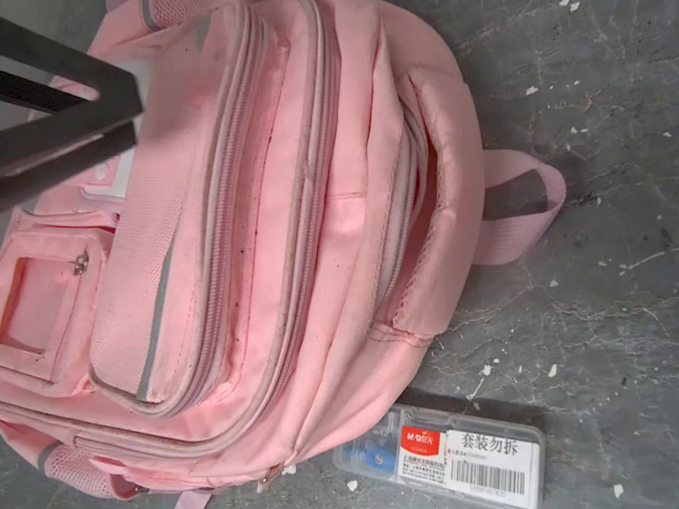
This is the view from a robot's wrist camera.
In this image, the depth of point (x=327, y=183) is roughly two hundred twenty millimetres.
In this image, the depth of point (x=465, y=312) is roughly two hundred fifty-one millimetres.
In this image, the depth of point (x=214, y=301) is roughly two hundred twenty-two millimetres.
